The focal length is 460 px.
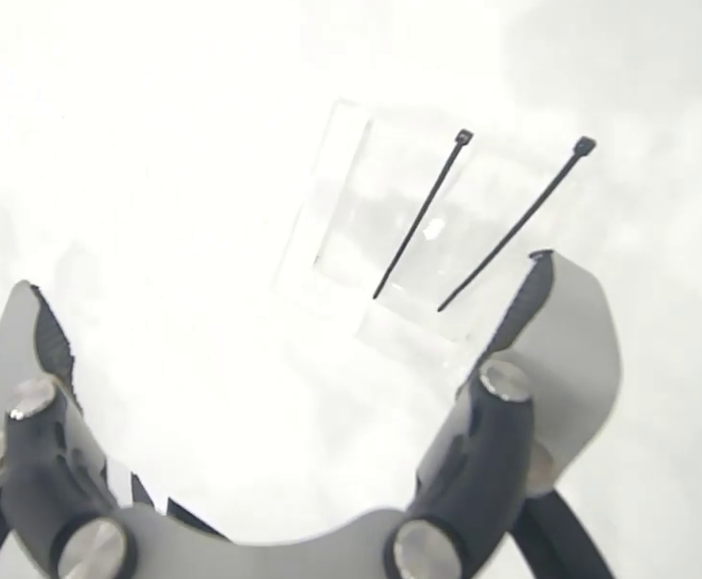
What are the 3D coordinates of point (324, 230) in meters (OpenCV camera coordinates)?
(-0.014, -0.031, 0.230)

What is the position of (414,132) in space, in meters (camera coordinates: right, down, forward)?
(0.028, -0.072, 0.203)

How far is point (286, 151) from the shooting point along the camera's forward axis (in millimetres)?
224

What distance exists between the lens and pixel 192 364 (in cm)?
28.6

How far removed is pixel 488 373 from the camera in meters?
0.09

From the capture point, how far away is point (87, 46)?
24.6 centimetres

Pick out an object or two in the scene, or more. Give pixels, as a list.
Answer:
- clear sheet [342,211]

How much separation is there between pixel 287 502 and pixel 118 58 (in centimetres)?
30.4

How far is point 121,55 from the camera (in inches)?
9.42

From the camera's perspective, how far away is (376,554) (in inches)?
2.52

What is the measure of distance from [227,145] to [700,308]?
0.22 m

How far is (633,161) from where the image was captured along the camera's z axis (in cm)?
18.3

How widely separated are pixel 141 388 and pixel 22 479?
271 millimetres

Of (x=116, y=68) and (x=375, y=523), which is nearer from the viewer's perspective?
(x=375, y=523)

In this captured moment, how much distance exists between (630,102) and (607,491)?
165 mm

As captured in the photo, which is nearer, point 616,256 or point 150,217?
point 616,256

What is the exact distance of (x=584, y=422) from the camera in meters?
0.09

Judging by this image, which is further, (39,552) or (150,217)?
(150,217)
